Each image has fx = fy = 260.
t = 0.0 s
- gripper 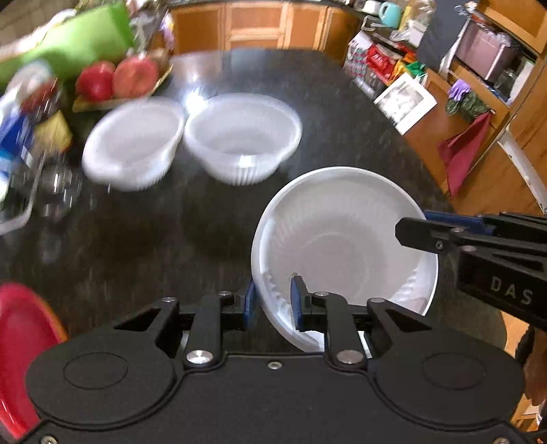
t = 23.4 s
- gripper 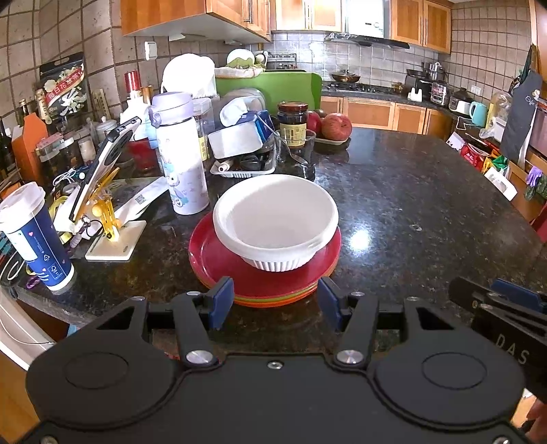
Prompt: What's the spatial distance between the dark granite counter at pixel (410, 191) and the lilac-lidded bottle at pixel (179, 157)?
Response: I get 42.6 cm.

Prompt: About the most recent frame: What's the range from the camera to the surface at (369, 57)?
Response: Maybe 259.6 cm.

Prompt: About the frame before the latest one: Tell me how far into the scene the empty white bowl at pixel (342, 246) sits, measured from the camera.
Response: Around 19.7 cm.

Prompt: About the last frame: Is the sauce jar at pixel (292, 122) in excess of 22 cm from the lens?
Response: Yes.

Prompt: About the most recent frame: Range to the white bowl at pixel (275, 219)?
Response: Its depth is about 30.0 cm.

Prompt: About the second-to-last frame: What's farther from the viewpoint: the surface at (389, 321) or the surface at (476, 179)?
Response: The surface at (476, 179) is the more distant one.

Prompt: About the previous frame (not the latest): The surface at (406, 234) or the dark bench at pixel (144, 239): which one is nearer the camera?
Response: The surface at (406, 234), by the look of it.

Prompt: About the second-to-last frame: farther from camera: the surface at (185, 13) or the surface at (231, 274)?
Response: The surface at (185, 13).

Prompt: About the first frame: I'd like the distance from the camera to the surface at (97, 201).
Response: Roughly 26.8 cm.

